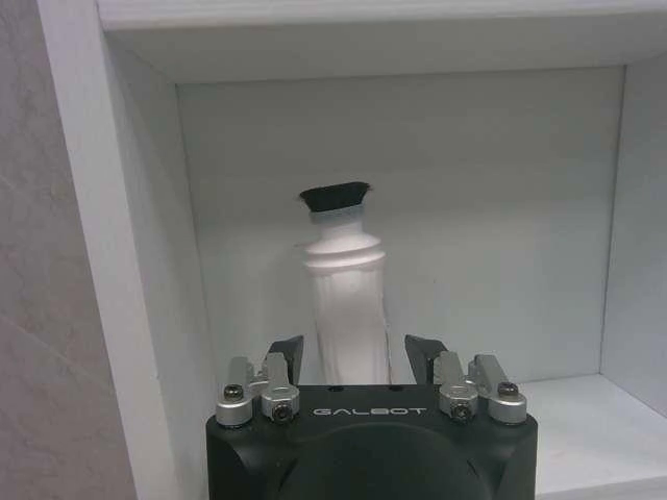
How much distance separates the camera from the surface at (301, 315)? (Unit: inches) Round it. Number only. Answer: 10
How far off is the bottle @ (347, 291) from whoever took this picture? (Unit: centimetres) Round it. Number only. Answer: 18
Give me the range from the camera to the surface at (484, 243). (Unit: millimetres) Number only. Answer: 250
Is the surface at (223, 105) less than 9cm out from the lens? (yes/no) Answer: No
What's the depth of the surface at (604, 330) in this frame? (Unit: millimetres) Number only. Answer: 269
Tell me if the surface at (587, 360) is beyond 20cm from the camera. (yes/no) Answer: Yes
